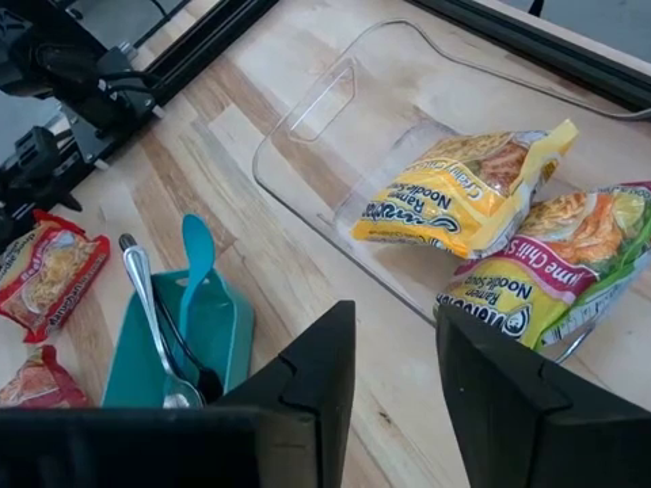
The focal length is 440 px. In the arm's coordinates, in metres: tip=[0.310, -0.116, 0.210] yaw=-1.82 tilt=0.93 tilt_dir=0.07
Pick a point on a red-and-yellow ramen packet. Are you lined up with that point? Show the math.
Red-and-yellow ramen packet: at (541, 289)
Where the gripper would land if lowered vertically: (500, 424)
Offset right in the image ≈ 0.039 m
Offset up in the image ≈ 0.053 m
Image right, in the arm's axes = (cos(yaw), sin(yaw)) = (cos(-1.82), sin(-1.82)) = (-0.247, -0.969)
Image up, in the arm's axes = (-sin(yaw), cos(yaw)) = (0.969, -0.247)
Move = offset right × image right + offset up × image up = 0.039 × (-0.247, -0.969) + 0.053 × (0.969, -0.247) = (0.042, -0.051) m
Target = tip + move = (0.310, -0.116) + (0.042, -0.051) = (0.352, -0.167) m
Distance to move = √(0.042² + (-0.051)²) = 0.066 m
Lined up (within 0.02 m)? 0.066 ≥ 0.02, so no
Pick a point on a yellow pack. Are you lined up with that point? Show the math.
Yellow pack: at (455, 202)
Where the gripper would land if lowered vertically: (500, 424)
Offset right in the image ≈ -0.001 m
Offset up in the image ≈ 0.124 m
Image right, in the arm's axes = (cos(yaw), sin(yaw)) = (cos(-1.82), sin(-1.82)) = (-0.247, -0.969)
Image up, in the arm's axes = (-sin(yaw), cos(yaw)) = (0.969, -0.247)
Move = offset right × image right + offset up × image up = -0.001 × (-0.247, -0.969) + 0.124 × (0.969, -0.247) = (0.120, -0.030) m
Target = tip + move = (0.310, -0.116) + (0.120, -0.030) = (0.430, -0.146) m
Distance to move = √(0.120² + (-0.030)²) = 0.124 m
Lined up (within 0.02 m)? 0.124 ≥ 0.02, so no
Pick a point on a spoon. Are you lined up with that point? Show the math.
Spoon: at (183, 397)
Where the gripper would land if lowered vertically: (500, 424)
Offset right in the image ≈ -0.250 m
Offset up in the image ≈ 0.028 m
Image right, in the arm's axes = (cos(yaw), sin(yaw)) = (cos(-1.82), sin(-1.82)) = (-0.247, -0.969)
Image up, in the arm's axes = (-sin(yaw), cos(yaw)) = (0.969, -0.247)
Move = offset right × image right + offset up × image up = -0.250 × (-0.247, -0.969) + 0.028 × (0.969, -0.247) = (0.089, 0.235) m
Target = tip + move = (0.310, -0.116) + (0.089, 0.235) = (0.399, 0.119) m
Distance to move = √(0.089² + 0.235²) = 0.251 m
Lined up (within 0.02 m)? 0.251 ≥ 0.02, so no
